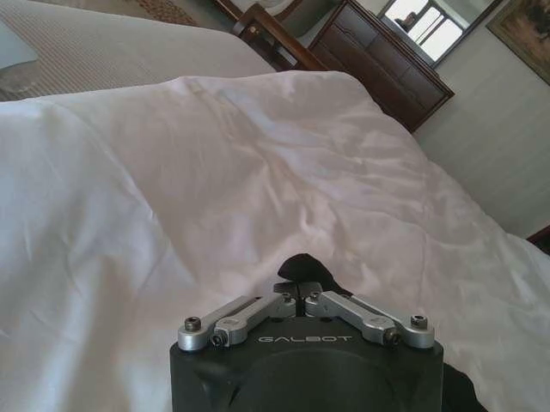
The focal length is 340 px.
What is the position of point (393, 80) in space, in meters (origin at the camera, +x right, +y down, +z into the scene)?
(0.932, -1.044, 2.692)

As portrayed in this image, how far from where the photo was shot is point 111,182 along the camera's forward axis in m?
0.25

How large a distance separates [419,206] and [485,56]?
2.78 meters

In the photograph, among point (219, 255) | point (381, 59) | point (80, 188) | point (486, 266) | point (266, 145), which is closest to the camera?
point (80, 188)

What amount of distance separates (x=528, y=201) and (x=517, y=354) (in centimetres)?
316.5

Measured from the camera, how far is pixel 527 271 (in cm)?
103.7

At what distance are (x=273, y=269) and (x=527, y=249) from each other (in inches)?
59.49

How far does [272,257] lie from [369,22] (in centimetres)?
280.4

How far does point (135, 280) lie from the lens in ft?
0.78

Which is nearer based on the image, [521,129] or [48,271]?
[48,271]

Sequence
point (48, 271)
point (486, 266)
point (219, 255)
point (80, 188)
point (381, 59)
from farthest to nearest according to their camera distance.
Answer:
point (381, 59)
point (486, 266)
point (219, 255)
point (80, 188)
point (48, 271)

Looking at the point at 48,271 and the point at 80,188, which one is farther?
the point at 80,188

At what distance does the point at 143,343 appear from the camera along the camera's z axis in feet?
0.71

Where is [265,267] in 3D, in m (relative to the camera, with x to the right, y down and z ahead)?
(-0.010, 0.055, 0.330)

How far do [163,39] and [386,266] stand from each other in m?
0.89

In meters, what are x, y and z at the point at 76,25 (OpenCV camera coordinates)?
(-0.435, -0.404, 0.731)

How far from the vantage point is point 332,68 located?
2.81 m

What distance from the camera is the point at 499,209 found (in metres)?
3.20

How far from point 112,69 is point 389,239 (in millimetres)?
644

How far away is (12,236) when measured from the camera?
0.19 m

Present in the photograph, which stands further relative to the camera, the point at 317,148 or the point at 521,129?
the point at 521,129

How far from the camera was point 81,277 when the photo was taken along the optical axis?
21.3 cm

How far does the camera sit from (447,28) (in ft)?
9.22
